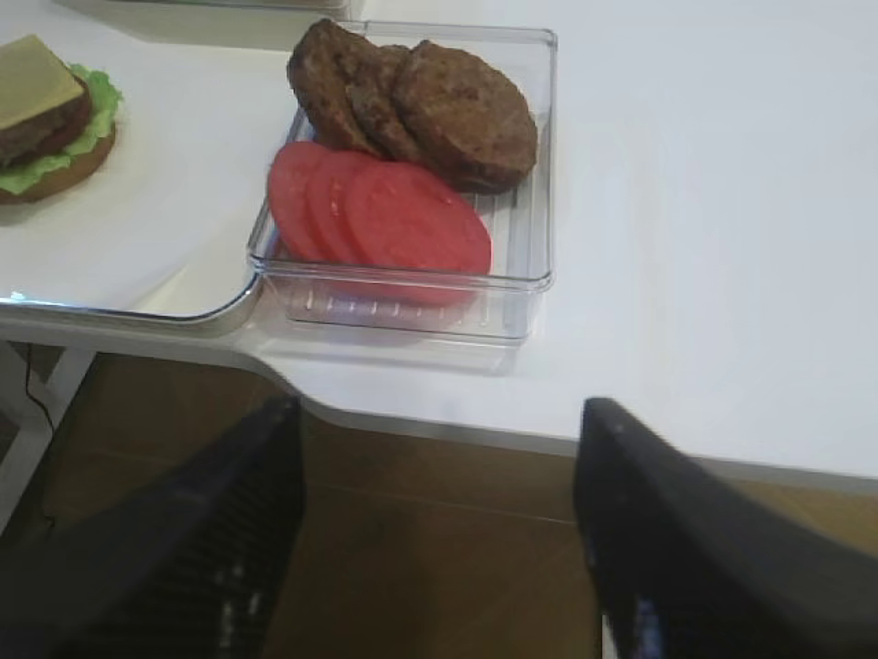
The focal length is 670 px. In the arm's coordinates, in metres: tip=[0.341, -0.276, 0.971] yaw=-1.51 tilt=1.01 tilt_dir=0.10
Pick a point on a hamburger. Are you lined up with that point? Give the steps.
Hamburger: at (48, 116)
Where the gripper would land, going straight down: (465, 626)
Offset right in the image: about -0.214 m
Offset up in the image: about 0.240 m
Image right, in the arm's axes = (cos(yaw), sin(yaw)) = (cos(-1.51), sin(-1.51)) = (0.061, -0.998)
Image up, in the arm's axes = (-sin(yaw), cos(yaw)) = (0.998, 0.061)
Move = offset right * image right + offset up * image up = -0.214 * (0.061, -0.998) + 0.240 * (0.998, 0.061) = (0.226, 0.228) m
Goal = tip + move = (0.341, -0.276) + (0.226, 0.228) = (0.567, -0.048) m
Length of the move = sqrt(0.226^2 + 0.228^2) = 0.321 m
Lined up (within 0.02 m)? 0.321 >= 0.02, so no
